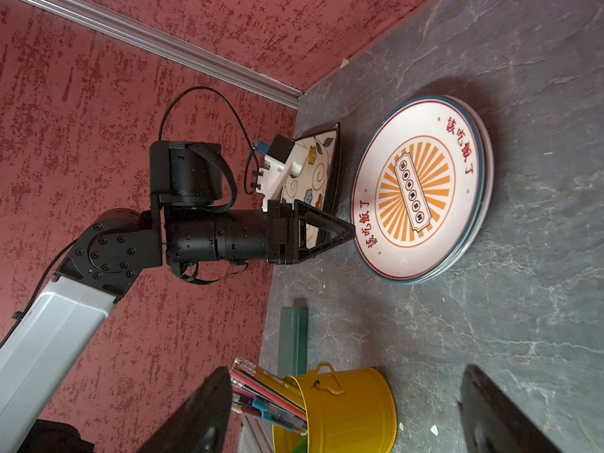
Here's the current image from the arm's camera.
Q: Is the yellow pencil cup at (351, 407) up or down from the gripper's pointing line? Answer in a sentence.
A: To aim directly at the yellow pencil cup at (351, 407), the end effector must shift, in its own frame, down.
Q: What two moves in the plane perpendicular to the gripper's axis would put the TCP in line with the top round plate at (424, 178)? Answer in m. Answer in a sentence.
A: The alignment correction needed for the top round plate at (424, 178) in the gripper's frame is 0.100 meters right and 0.031 meters down.
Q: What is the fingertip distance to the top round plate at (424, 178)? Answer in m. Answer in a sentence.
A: The Euclidean distance from the gripper fingertips to the top round plate at (424, 178) is 0.284 meters.
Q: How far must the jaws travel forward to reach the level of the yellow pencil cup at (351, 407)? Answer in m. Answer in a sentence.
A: Depth-wise, along the approach, the yellow pencil cup at (351, 407) lies in front of the fingers by 0.134 meters.
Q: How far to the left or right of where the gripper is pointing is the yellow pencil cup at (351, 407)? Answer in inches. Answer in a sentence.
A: In the left-right direction, the yellow pencil cup at (351, 407) is displaced from the claw by 0.5 inches right.
